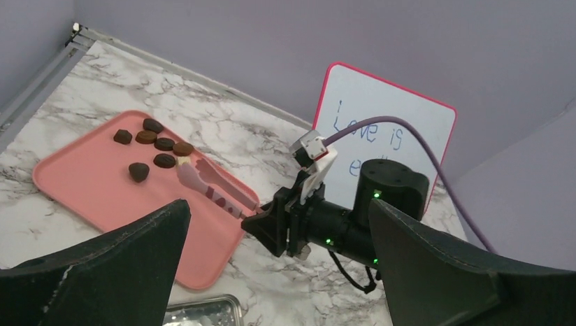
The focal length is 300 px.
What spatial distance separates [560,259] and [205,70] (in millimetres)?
998

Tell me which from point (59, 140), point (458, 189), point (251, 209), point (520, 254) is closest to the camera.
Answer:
point (251, 209)

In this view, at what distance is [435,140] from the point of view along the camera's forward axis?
2.497ft

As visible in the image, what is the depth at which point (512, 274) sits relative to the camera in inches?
2.12

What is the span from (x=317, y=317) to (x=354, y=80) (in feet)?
1.484

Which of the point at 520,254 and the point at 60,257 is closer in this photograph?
the point at 60,257

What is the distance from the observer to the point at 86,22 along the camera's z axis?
25.93 inches

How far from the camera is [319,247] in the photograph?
61.3 centimetres

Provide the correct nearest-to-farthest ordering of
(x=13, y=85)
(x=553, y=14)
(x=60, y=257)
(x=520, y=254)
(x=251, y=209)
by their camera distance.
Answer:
1. (x=60, y=257)
2. (x=251, y=209)
3. (x=13, y=85)
4. (x=553, y=14)
5. (x=520, y=254)

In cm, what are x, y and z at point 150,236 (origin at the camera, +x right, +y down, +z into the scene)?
(-4.9, 2.6, 10.7)

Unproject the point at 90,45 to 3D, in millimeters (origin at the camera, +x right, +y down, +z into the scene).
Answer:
(-410, -245, 632)

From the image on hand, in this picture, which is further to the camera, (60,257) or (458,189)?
(458,189)

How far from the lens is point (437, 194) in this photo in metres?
0.989

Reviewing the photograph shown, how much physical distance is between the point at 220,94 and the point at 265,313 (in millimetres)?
498

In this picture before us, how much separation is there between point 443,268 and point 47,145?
0.567 meters

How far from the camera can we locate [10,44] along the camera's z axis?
0.477 m

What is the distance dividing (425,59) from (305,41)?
0.294m

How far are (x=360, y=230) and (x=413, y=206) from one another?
7.2 centimetres

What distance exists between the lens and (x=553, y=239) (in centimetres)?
75.8

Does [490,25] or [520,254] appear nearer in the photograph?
[490,25]

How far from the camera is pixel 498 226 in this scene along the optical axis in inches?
34.99

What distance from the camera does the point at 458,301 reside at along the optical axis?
70mm

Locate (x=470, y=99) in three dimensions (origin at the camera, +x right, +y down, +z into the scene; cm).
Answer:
(49.4, -17.1, 80.6)
